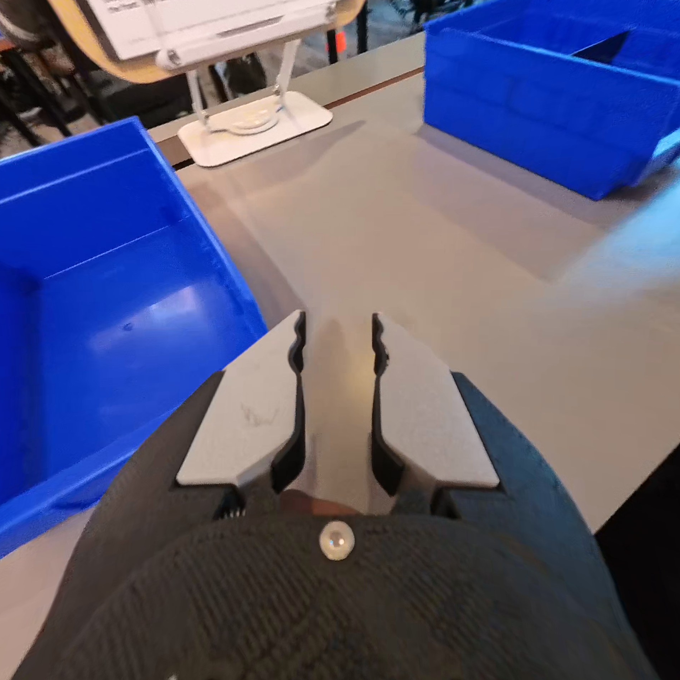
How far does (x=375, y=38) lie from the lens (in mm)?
3009

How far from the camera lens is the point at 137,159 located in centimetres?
28.9

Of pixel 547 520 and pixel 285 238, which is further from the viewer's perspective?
pixel 285 238

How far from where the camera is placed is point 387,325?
0.391ft

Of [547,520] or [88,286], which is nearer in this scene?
[547,520]

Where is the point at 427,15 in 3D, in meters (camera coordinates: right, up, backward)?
(0.701, 2.603, -2.313)

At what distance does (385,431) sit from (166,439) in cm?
5.5

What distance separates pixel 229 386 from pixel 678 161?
528mm

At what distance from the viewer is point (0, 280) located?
0.931 ft

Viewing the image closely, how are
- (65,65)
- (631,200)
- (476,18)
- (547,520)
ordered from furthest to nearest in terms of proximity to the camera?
(65,65), (476,18), (631,200), (547,520)

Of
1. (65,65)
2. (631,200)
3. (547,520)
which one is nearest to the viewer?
(547,520)

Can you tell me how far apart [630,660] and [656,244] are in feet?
1.195

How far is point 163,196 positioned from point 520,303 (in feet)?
1.252

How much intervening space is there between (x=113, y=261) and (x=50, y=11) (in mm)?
1435

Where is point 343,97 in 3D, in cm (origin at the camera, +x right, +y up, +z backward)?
(0.6, 42.1, -50.1)

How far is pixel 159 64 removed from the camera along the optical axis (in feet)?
1.000

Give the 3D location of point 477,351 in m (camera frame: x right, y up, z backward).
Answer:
(0.109, -0.010, -0.227)

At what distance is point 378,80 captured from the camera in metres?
0.528

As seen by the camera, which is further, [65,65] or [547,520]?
[65,65]

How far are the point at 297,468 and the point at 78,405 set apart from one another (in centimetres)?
25.4

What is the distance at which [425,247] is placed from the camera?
11.54 inches

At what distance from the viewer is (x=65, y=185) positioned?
27.6cm

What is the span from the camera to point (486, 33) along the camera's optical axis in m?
0.393
